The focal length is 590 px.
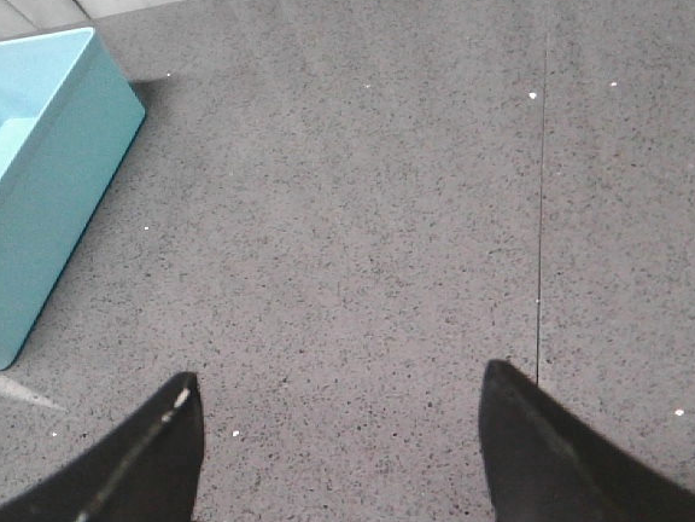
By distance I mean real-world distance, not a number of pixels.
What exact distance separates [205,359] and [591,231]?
28.7 cm

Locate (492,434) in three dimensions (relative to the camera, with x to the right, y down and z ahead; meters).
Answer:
(0.026, 0.031, 0.107)

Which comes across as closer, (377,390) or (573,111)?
(377,390)

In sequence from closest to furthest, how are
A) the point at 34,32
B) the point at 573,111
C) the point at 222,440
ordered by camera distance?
1. the point at 222,440
2. the point at 573,111
3. the point at 34,32

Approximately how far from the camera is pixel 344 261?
0.450m

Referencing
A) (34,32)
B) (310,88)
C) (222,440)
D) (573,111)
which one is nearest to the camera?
(222,440)

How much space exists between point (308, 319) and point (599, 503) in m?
0.369

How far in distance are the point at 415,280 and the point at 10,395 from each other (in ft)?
1.128

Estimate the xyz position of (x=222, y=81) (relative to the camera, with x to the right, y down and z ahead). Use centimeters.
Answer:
(-13.2, -18.9, 62.2)

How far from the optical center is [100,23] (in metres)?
0.775

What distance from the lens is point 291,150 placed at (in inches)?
20.98

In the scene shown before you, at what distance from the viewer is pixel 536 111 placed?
466mm

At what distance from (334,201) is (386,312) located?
4.57 inches

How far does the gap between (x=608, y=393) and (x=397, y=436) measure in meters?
0.124

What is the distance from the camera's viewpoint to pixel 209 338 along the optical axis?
0.453 meters

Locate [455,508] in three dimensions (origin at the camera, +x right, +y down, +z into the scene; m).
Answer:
(0.060, 0.137, 0.337)

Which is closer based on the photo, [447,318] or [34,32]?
[447,318]

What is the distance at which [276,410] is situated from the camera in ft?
1.324

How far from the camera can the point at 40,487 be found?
7.6 centimetres

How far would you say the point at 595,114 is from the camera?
446 mm

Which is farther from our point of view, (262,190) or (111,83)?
(111,83)

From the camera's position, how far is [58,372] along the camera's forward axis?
0.484m

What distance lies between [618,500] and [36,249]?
53.3 cm
